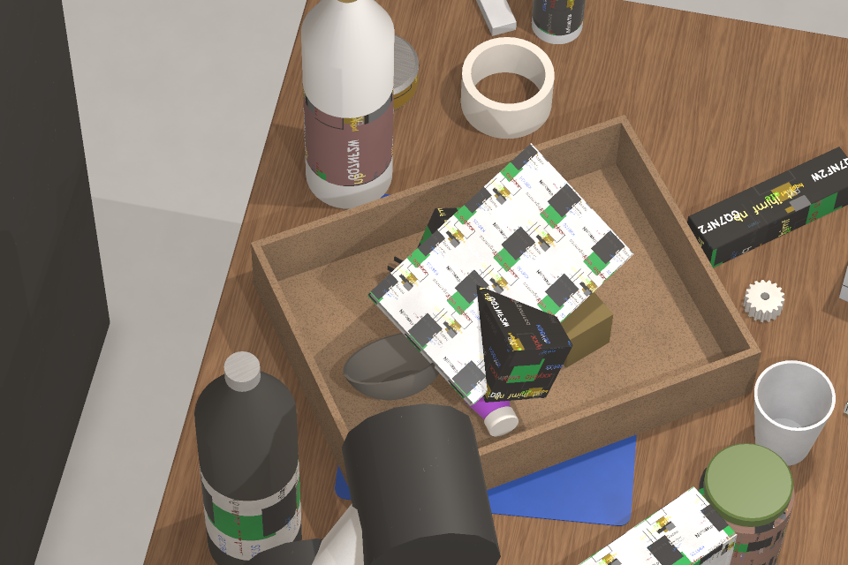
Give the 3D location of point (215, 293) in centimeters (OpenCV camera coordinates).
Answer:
(-28.4, 1.5, 375.0)

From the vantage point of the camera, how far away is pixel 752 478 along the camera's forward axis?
96.31 inches

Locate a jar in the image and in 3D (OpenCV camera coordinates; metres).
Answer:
[751,500], at (0.290, 0.193, 2.434)

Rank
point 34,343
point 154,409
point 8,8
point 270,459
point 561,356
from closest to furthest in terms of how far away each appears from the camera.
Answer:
point 270,459
point 561,356
point 8,8
point 34,343
point 154,409

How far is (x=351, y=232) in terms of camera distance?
2.691 m

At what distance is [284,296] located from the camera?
2.699 meters

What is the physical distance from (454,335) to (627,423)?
189 mm

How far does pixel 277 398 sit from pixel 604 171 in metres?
0.584

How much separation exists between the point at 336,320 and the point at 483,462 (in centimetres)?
24.2

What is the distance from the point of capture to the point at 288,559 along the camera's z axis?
2208 mm

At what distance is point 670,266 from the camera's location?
2.726m

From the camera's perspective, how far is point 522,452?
8.381 feet

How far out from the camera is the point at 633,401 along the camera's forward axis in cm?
256.3

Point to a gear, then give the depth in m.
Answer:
(763, 301), 2.688 m

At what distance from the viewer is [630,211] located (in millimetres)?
2761

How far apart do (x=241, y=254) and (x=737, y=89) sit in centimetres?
54.9

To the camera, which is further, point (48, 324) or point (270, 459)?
point (48, 324)

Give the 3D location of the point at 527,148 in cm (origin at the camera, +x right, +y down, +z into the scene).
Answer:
(9.8, -12.6, 257.9)

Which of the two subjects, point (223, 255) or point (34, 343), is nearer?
point (34, 343)
